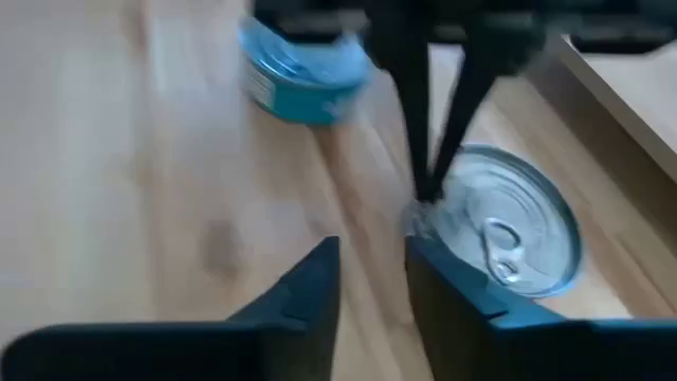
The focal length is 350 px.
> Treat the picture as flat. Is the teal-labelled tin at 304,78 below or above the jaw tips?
Above.
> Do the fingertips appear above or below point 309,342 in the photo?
Above.
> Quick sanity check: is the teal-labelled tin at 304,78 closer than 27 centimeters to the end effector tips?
Yes.
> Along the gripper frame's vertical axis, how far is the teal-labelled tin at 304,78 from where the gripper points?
Up by 4.7 centimeters.
